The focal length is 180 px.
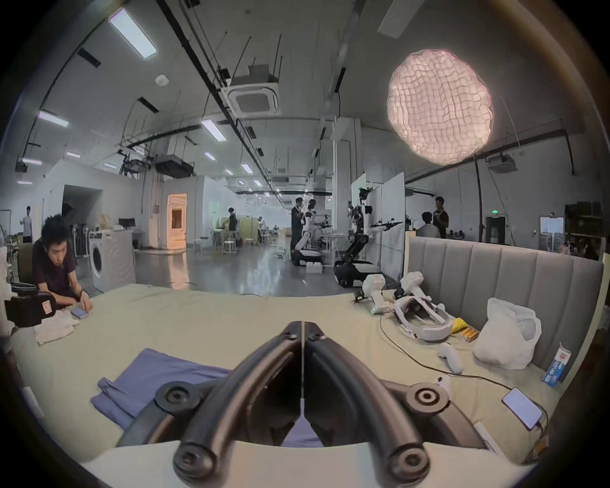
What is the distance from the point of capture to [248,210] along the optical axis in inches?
277.47

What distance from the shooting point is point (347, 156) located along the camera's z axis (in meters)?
5.741

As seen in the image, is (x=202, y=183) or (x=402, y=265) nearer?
(x=402, y=265)

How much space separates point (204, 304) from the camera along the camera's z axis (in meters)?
0.797

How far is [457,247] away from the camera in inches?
24.89

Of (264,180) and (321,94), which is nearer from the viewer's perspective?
(321,94)

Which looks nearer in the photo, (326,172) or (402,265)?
(402,265)

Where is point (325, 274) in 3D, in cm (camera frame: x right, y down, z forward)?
(39.3, 58.2, 347.9)

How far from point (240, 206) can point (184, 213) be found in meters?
2.462

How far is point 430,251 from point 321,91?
517.0 centimetres

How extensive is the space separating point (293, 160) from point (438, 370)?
26.398 feet

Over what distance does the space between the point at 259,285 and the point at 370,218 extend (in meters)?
1.960

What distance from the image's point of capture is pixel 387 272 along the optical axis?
3007 mm

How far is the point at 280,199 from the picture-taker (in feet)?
22.809

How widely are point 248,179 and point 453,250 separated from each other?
25.697 feet

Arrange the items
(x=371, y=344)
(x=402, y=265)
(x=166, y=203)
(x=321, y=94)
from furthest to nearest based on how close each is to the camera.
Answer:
1. (x=166, y=203)
2. (x=321, y=94)
3. (x=402, y=265)
4. (x=371, y=344)

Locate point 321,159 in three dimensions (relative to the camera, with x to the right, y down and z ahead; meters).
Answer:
(0.635, -3.442, 6.791)

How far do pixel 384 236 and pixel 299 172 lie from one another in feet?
17.839

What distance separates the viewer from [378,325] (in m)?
0.661

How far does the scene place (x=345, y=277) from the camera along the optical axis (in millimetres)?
2576

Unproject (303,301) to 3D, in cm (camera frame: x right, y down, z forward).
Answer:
(-1.0, 31.2, 94.4)

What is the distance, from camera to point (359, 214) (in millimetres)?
2624

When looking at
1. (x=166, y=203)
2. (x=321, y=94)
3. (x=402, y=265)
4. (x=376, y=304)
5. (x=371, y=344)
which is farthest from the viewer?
(x=166, y=203)
